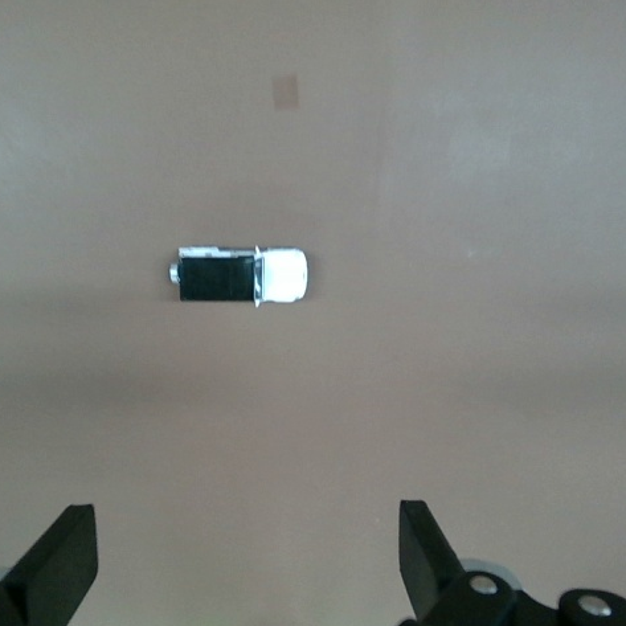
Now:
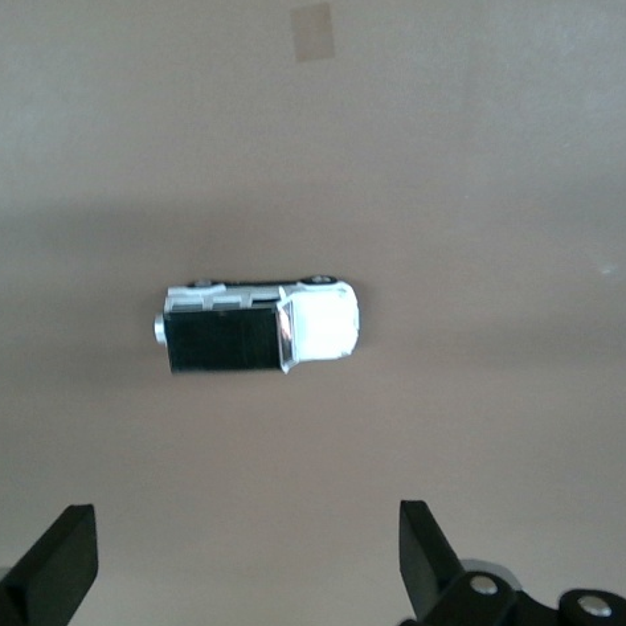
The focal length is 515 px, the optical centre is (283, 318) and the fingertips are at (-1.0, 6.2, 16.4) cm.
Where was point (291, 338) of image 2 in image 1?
[262, 283]
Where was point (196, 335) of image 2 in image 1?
[199, 273]
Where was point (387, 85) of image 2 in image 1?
[330, 127]
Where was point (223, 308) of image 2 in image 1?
[218, 257]
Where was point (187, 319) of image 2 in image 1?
[194, 262]
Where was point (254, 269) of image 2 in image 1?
[238, 239]
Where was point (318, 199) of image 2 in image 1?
[283, 194]
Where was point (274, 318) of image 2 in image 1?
[252, 265]
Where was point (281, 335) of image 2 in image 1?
[255, 279]
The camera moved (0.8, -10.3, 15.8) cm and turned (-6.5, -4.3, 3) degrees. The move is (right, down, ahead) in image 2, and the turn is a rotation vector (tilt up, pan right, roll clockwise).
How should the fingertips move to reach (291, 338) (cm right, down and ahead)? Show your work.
Same point in image 1: (262, 283)
Lens distortion: small
With the camera's turn undone = (262, 283) rotated by (6.5, 4.3, -3) degrees = (297, 224)
Disparity in y = 224 - 338 = -114 px
Pixels from centre = 224 - 318 = -94 px
Depth = (focal length * move down - pixels from centre * move ahead) / disparity = (515 * (-10.3) - (-94) * 15.8) / (-114) = (-5304.5 - (-1485.2)) / (-114) = -3819.3 / (-114) = 33.5 cm
Right of the camera = (x - centre x) * depth / focal length = (291 - 283) * 33.5 / 515 = 0.5 cm
Down from the camera = (y - centre y) * depth / focal length = (338 - 318) * 33.5 / 515 = 1.3 cm
Offset = (right, down, depth) - fingertips = (0.5, 1.3, 33.5) - (-1.0, 6.2, 16.4) = (1.5, -4.9, 17.1) cm
Is that point where the fingertips would close? no
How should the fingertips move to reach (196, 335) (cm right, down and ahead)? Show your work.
Same point in image 1: (199, 273)
Lens distortion: small
With the camera's turn undone = (199, 273) rotated by (6.5, 4.3, -3) degrees = (233, 218)
Disparity in y = 218 - 335 = -117 px
Pixels from centre = 218 - 318 = -100 px
Depth = (focal length * move down - pixels from centre * move ahead) / disparity = (515 * (-10.3) - (-100) * 15.8) / (-117) = (-5304.5 - (-1580)) / (-117) = -3724.5 / (-117) = 31.8 cm
Right of the camera = (x - centre x) * depth / focal length = (196 - 283) * 31.8 / 515 = -5.4 cm
Down from the camera = (y - centre y) * depth / focal length = (335 - 318) * 31.8 / 515 = 1.0 cm
Offset = (right, down, depth) - fingertips = (-5.4, 1.0, 31.8) - (-1.0, 6.2, 16.4) = (-4.4, -5.2, 15.4) cm
Is that point where the fingertips would close? no
